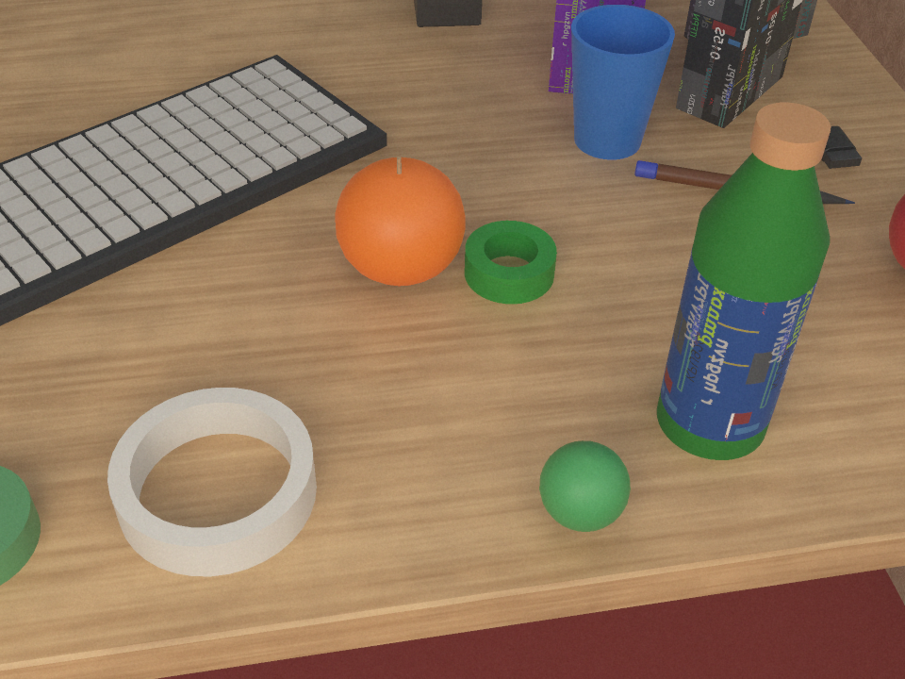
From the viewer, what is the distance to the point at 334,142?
727 mm

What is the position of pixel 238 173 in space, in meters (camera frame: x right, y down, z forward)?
(-0.136, -0.106, 0.699)

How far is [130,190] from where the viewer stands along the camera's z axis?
68.6cm

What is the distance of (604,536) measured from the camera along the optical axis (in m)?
0.527

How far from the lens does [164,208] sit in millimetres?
674

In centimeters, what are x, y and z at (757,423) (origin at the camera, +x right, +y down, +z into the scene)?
(15.1, 4.2, 54.7)

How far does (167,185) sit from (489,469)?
0.288 meters

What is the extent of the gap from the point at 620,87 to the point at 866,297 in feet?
0.652

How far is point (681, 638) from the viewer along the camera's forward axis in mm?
1308

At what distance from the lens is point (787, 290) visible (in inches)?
18.91

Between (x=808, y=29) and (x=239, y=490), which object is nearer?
(x=239, y=490)

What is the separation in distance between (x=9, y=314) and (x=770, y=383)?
0.413 meters

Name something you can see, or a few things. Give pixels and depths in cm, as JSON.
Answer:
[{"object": "keyboard", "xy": [165, 176], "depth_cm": 70.0}, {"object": "ball", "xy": [584, 486], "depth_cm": 50.0}]

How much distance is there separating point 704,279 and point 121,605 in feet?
0.987

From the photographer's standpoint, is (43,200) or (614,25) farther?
(614,25)

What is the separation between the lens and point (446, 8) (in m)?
0.855

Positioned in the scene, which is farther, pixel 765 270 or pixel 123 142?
pixel 123 142

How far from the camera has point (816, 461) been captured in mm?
562
